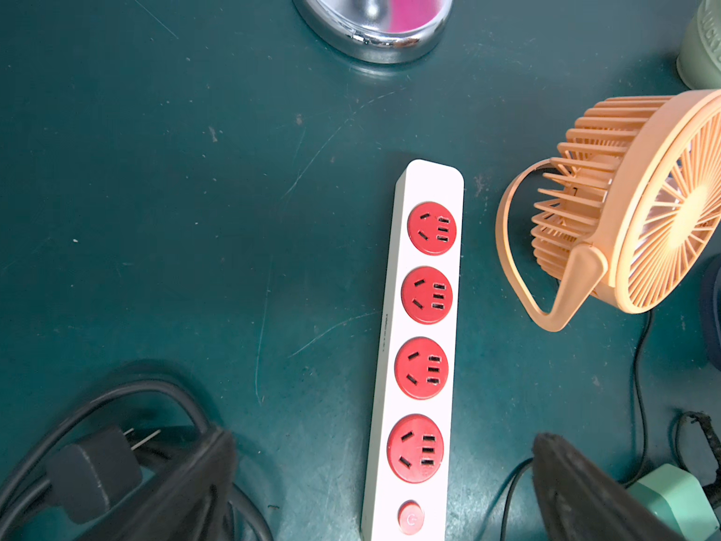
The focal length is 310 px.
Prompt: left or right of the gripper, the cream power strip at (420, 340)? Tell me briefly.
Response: right

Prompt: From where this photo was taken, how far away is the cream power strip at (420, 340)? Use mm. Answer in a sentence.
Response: It's about 200 mm away.

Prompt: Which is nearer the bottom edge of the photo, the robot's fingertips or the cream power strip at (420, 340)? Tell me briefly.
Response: The robot's fingertips are closer to the bottom edge than the cream power strip at (420, 340).

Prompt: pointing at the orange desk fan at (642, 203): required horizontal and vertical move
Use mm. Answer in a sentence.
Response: Shift it 134 mm to the right and 44 mm up.

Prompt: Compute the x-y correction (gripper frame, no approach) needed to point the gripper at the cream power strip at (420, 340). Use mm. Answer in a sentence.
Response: To center the cream power strip at (420, 340) on the tool axis, the gripper moves 23 mm to the right and 39 mm down.

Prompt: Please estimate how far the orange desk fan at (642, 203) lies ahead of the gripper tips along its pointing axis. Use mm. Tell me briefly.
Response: Around 97 mm to go.

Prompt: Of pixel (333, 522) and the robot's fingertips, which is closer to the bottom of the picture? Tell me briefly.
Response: Pixel (333, 522) is closer to the bottom edge than the robot's fingertips.

